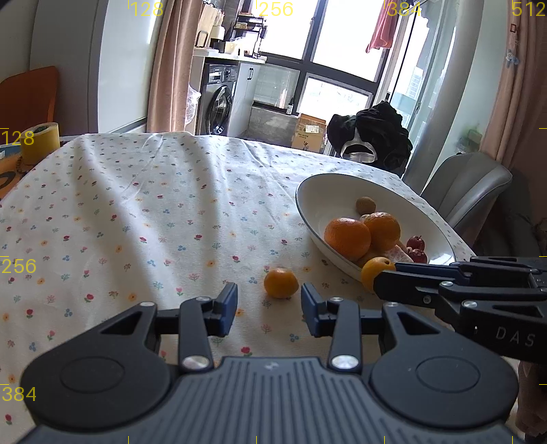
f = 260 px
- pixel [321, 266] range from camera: 241 mm.
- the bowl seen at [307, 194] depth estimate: 284 mm.
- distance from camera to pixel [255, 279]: 211 mm.
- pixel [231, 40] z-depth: 2163 mm.
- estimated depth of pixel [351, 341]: 69 mm.
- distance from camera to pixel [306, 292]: 123 mm.
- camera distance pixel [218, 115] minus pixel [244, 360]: 1701 mm.
